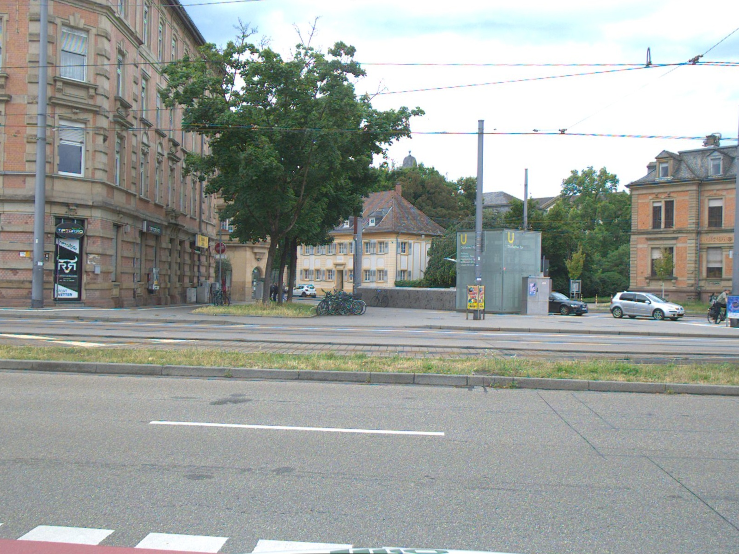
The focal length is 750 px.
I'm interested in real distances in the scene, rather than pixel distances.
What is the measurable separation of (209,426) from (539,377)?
15.6ft

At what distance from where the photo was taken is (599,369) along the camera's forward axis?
36.8ft

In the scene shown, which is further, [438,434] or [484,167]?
[484,167]

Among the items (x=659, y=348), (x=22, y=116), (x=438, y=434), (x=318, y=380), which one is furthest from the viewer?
(x=22, y=116)

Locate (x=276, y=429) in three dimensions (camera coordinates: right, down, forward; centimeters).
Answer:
(-91, 142, 729)

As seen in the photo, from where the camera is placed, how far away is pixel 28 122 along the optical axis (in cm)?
2807

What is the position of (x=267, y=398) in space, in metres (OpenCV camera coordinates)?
(-1.22, 1.39, 8.92)

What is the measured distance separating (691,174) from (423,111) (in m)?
44.6

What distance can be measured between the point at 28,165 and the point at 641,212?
190 ft

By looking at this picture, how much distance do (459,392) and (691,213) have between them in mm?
64876

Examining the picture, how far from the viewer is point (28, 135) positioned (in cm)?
2810

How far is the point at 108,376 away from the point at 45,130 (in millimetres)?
19859

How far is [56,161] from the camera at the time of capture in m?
28.4

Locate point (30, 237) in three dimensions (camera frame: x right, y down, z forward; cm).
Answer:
(-1292, -146, 2810)

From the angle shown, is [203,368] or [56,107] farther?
[56,107]

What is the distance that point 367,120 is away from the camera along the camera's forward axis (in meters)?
30.7

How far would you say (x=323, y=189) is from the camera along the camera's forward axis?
114ft

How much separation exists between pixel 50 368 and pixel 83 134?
20.9m

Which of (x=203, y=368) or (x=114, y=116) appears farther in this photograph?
(x=114, y=116)

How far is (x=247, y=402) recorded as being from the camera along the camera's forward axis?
8.67 metres

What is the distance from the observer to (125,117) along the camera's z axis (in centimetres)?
3249

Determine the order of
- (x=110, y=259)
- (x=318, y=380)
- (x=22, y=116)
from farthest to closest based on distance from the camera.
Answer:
(x=110, y=259) → (x=22, y=116) → (x=318, y=380)

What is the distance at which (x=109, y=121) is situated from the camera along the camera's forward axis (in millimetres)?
30500
